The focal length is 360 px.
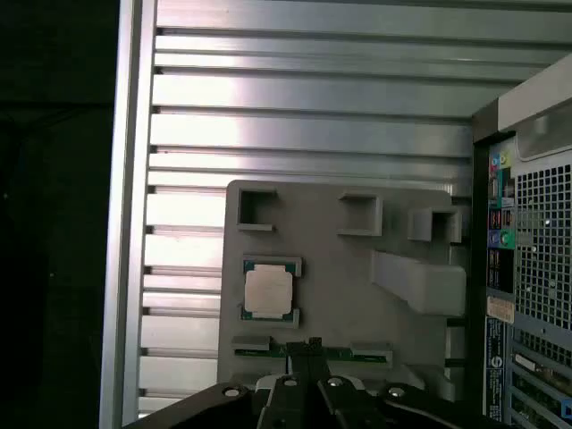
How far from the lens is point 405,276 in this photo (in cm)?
23.5

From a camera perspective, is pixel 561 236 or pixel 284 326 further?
pixel 284 326

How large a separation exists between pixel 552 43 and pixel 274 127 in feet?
0.958

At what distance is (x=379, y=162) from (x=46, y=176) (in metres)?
1.230

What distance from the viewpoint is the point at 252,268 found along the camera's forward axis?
32.9cm

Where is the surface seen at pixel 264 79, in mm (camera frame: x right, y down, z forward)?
(-19, -139, 353)

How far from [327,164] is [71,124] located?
115.8 cm

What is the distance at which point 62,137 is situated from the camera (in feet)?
3.890

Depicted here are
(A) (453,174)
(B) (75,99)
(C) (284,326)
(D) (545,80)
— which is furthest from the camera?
(B) (75,99)

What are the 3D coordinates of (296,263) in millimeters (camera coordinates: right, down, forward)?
(11, 42, 329)

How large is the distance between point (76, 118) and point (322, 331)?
1.208 m

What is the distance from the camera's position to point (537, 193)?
0.267 m

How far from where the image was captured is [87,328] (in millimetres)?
1187

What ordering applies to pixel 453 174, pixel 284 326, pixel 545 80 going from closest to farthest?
pixel 545 80, pixel 284 326, pixel 453 174

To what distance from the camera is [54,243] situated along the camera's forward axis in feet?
3.906

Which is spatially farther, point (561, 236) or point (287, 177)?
point (287, 177)

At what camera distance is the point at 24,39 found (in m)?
1.189

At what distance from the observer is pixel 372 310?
1.114 feet

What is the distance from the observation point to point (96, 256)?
119.1 cm

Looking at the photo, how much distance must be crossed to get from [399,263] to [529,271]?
11.1 cm

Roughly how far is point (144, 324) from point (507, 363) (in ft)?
1.132

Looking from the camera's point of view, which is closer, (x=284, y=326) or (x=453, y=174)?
(x=284, y=326)

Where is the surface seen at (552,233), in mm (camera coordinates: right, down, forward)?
(191, 11, 250)
